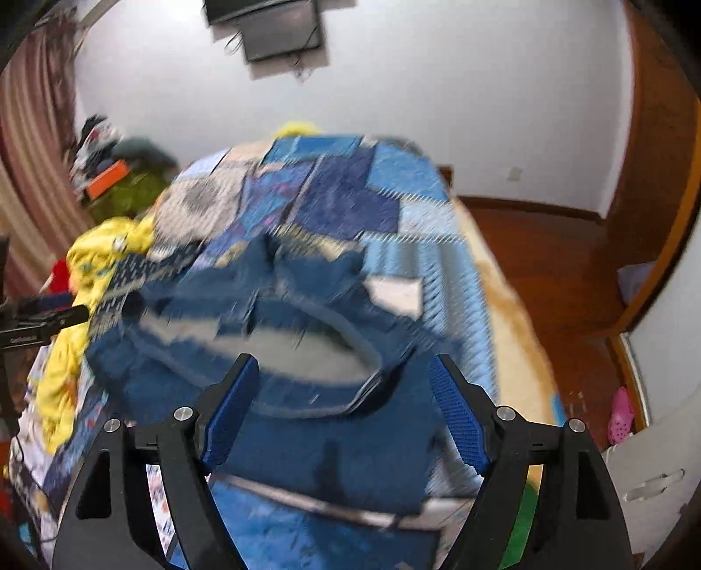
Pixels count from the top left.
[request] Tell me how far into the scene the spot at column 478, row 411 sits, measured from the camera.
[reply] 2.9 inches.
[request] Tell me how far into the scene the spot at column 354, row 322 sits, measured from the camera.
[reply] 12.4 inches.
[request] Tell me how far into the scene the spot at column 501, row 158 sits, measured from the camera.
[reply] 48.5 inches.
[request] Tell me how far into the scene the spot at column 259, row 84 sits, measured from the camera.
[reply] 42.2 inches.
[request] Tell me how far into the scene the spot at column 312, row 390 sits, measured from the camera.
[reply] 9.6 inches.
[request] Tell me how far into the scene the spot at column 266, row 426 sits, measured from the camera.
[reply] 8.7 inches.
